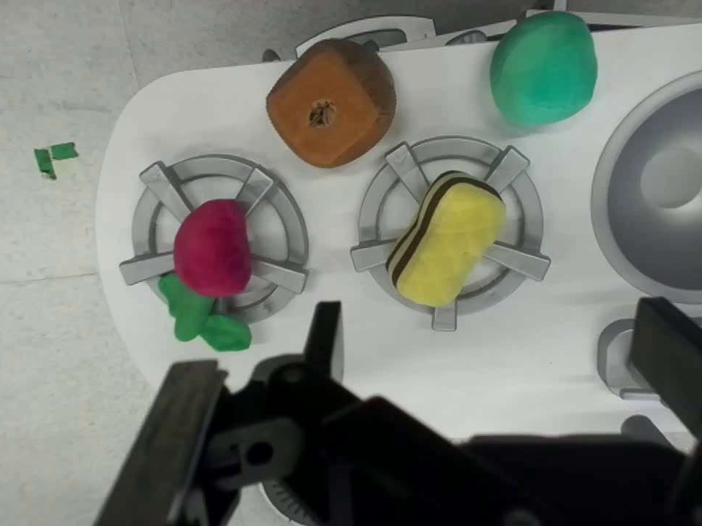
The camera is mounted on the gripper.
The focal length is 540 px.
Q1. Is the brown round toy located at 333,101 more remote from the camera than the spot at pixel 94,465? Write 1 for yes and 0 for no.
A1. 0

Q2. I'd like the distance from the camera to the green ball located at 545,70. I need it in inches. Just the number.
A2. 12.3

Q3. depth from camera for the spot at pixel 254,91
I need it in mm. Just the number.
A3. 398

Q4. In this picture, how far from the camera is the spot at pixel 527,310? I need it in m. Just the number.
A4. 0.411

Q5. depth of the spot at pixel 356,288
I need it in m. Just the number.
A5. 0.426

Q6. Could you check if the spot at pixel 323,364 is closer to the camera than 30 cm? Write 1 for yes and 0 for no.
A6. 1

